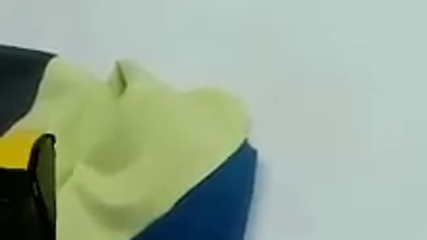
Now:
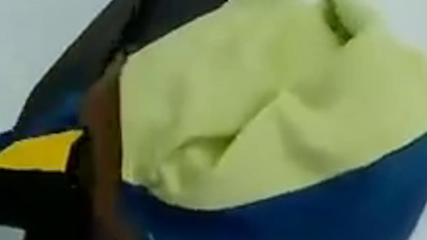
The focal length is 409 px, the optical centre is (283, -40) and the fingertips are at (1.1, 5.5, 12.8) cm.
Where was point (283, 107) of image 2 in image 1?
[79, 180]
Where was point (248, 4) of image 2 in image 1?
[49, 100]
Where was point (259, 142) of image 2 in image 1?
[71, 215]
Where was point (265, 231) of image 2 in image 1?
out of view
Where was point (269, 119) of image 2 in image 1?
[71, 193]
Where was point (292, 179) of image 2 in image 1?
out of view
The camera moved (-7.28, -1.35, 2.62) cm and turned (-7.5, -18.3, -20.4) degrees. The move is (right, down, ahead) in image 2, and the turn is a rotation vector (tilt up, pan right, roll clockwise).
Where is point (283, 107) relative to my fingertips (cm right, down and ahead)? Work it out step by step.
Match in image 1: (79, 180)
Lens distortion: too large to triangulate
Depth by eye ≈ 18.4 cm
Right of the camera ≈ 0.0 cm
Down from the camera ≈ 6.9 cm
From the fingertips = (right, down, depth) - fingertips = (0.0, 6.9, 18.4) - (1.1, 5.5, 12.8) = (-1.1, 1.4, 5.6) cm
Between the fingers? no
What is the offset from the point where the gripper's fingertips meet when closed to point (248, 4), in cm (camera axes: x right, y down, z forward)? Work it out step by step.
Match in image 1: (49, 100)
Lens distortion: too large to triangulate
Depth by eye ≈ 26.0 cm
Right of the camera = (x - centre x) × depth / focal length = (248 - 283) × 26.0 / 409 = -2.2 cm
Down from the camera = (y - centre y) × depth / focal length = (4 - (-40)) × 26.0 / 409 = 2.8 cm
From the fingertips = (right, down, depth) - fingertips = (-2.2, 2.8, 26.0) - (1.1, 5.5, 12.8) = (-3.3, -2.7, 13.2) cm
Between the fingers? no
